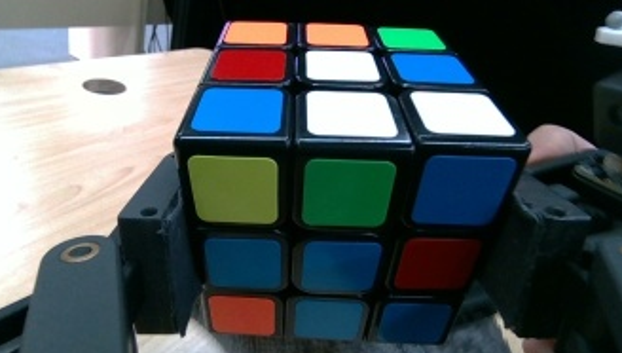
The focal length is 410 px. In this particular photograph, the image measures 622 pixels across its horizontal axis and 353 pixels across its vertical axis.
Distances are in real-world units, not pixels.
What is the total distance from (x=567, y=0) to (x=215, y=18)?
112.9 cm

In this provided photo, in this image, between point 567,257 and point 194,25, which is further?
point 194,25

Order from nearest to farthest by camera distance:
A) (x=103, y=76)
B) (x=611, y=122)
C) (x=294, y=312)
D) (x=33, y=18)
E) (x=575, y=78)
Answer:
1. (x=294, y=312)
2. (x=611, y=122)
3. (x=103, y=76)
4. (x=575, y=78)
5. (x=33, y=18)

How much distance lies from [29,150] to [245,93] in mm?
342

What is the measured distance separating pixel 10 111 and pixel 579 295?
463mm

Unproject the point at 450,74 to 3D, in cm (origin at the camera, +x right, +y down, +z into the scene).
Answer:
(3.1, -2.3, 9.3)

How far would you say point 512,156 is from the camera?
7.4 centimetres

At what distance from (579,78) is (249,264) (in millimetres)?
1120

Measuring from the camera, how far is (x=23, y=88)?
0.422 meters

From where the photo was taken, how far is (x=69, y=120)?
1.294 ft

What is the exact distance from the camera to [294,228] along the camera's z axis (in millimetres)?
84

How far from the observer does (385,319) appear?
4.08 inches

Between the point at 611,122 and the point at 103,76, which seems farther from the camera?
the point at 103,76

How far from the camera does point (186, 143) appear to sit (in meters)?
0.071

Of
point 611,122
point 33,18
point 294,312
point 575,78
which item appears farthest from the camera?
point 33,18

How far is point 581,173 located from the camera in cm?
16.9

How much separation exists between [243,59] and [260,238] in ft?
0.136

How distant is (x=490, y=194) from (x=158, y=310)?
2.60 inches

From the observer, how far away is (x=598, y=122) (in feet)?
0.551

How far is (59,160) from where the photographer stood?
338 mm

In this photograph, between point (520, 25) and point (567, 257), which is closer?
point (567, 257)

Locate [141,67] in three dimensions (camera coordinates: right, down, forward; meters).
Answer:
(-0.238, -0.153, 0.560)

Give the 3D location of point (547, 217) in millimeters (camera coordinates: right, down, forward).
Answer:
(40, 7, 71)
